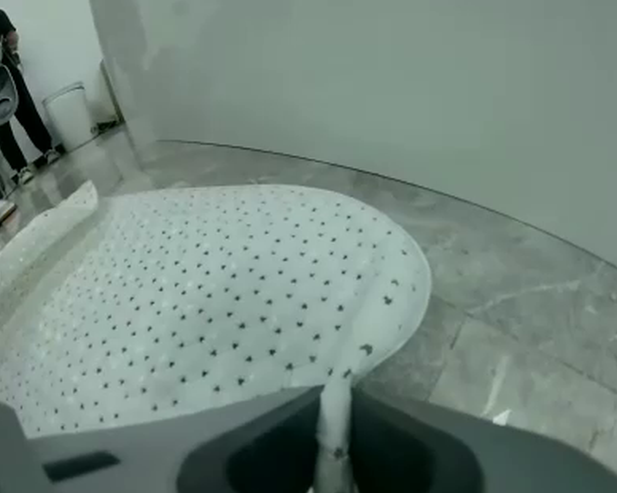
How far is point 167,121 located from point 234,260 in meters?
0.566

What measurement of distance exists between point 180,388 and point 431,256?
190 mm

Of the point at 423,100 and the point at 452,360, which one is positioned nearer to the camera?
the point at 452,360

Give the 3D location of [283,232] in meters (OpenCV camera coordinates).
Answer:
(-0.019, -0.011, 0.188)

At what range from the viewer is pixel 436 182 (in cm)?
22.7

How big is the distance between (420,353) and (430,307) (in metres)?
0.032

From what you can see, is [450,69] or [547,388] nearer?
[547,388]

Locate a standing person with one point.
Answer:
(8, 32)

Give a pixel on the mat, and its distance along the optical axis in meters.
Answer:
[193, 295], 0.159 meters

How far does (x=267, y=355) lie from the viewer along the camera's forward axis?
5.01 inches

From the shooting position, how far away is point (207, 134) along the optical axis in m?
0.456

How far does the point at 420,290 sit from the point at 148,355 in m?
0.180

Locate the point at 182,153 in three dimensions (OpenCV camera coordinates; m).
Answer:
(-0.257, -0.189, 0.460)

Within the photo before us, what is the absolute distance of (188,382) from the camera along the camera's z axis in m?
0.123

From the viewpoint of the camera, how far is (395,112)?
214 mm

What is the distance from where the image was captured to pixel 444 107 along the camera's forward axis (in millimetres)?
180

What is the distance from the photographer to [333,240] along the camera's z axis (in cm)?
17.6

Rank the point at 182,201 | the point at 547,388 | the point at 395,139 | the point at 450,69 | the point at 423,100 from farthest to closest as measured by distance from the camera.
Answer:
the point at 182,201 > the point at 395,139 > the point at 423,100 > the point at 450,69 > the point at 547,388

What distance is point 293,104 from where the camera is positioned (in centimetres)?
28.9
